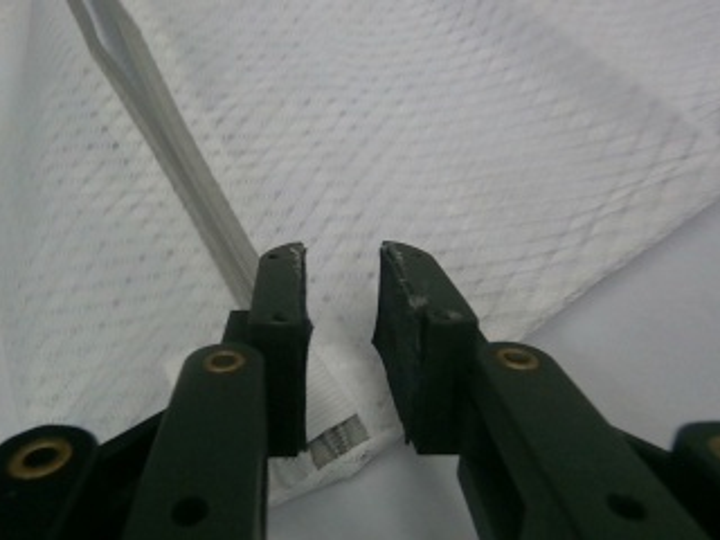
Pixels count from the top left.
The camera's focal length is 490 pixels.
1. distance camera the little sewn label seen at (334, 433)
3.8 inches
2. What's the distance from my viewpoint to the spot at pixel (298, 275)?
3.5 inches
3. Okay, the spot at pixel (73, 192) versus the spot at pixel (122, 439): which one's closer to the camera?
The spot at pixel (122, 439)
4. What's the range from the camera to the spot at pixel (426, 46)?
7.0 inches
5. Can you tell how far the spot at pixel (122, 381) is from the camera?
4.4 inches
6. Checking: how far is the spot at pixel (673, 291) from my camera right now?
5.0 inches
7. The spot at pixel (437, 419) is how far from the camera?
3.1 inches
